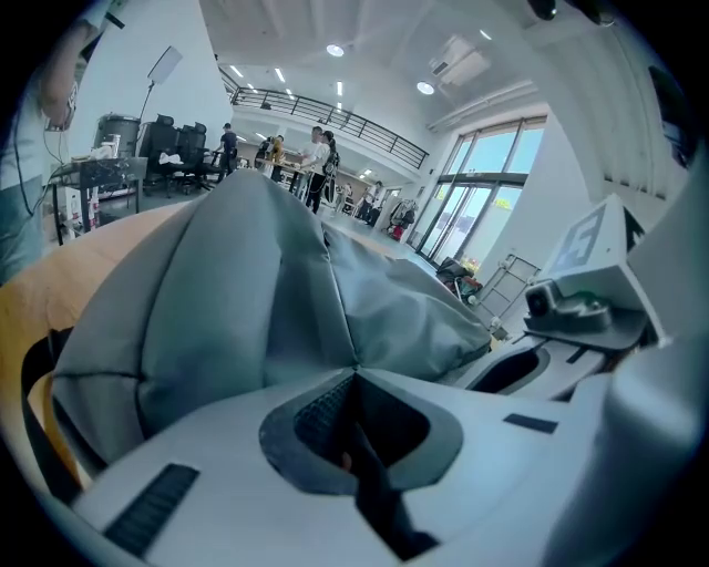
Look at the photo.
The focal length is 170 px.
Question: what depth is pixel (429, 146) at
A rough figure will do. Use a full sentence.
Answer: The estimated depth of pixel (429, 146) from the camera is 4.8 meters.

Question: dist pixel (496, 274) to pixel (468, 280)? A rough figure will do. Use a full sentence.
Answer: The 3D distance between pixel (496, 274) and pixel (468, 280) comes to 0.5 meters.

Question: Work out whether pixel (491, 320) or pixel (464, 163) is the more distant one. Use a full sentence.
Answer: Measured from the camera, the farther of pixel (491, 320) and pixel (464, 163) is pixel (464, 163).

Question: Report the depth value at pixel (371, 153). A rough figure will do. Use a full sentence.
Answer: Relative to the camera, pixel (371, 153) sits at a depth of 4.9 meters.

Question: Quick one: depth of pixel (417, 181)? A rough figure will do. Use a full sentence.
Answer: The camera is separated from pixel (417, 181) by 5.3 meters.

